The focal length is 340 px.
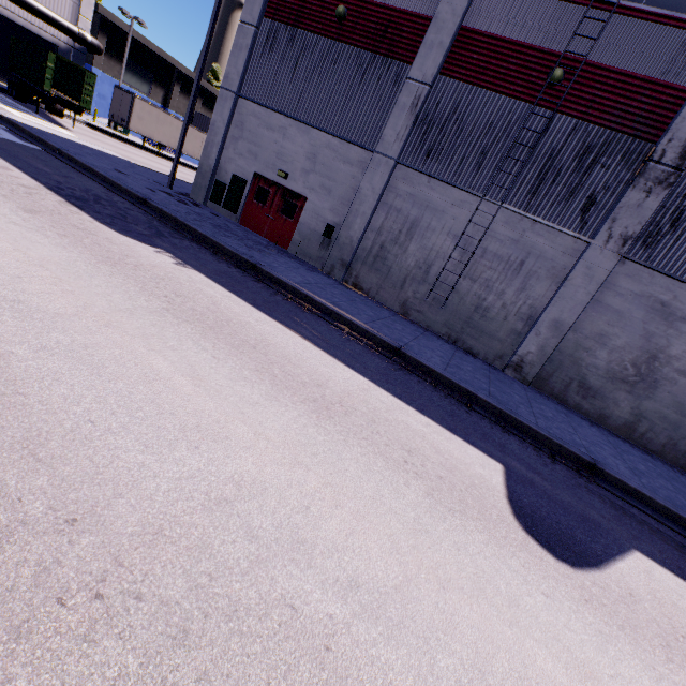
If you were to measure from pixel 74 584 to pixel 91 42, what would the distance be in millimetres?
42456

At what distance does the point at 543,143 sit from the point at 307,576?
13449 millimetres

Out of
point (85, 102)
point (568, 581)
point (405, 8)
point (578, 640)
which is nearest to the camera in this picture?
point (578, 640)

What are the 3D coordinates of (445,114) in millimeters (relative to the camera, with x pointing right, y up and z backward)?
(3567, 7975, -11953)

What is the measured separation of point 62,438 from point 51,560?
1075 millimetres

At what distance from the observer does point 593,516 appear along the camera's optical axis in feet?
19.4

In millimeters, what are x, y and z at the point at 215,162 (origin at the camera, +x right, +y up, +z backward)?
(-5821, 8277, -15719)

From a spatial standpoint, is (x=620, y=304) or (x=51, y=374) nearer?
(x=51, y=374)

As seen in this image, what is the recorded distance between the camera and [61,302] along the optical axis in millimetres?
4621

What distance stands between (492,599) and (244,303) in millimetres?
6596

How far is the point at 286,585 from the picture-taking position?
262 cm

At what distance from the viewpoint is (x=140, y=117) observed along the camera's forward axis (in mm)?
29906

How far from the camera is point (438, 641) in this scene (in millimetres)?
2754

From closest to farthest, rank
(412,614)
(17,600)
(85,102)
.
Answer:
(17,600)
(412,614)
(85,102)

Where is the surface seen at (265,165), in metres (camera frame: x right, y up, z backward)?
(-3.39, 7.74, -14.96)

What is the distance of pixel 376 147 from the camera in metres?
12.8

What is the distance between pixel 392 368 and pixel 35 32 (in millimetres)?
40139

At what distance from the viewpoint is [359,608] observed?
2711mm

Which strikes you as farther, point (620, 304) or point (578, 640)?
point (620, 304)

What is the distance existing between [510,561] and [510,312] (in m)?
9.66

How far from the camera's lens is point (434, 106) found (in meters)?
12.0

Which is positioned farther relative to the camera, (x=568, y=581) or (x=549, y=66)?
(x=549, y=66)

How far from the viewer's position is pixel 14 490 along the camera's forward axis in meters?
2.38
